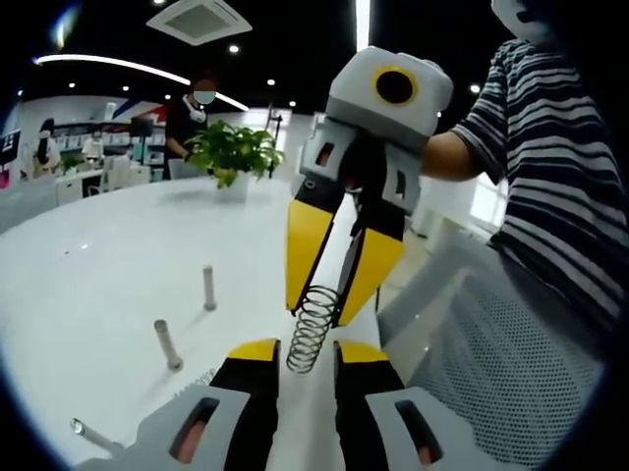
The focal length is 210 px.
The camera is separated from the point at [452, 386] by 136 millimetres.
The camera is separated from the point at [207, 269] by 211 millimetres.
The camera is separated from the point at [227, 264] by 337 millimetres.
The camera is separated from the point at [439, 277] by 228 millimetres.
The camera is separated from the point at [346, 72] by 96 millimetres.
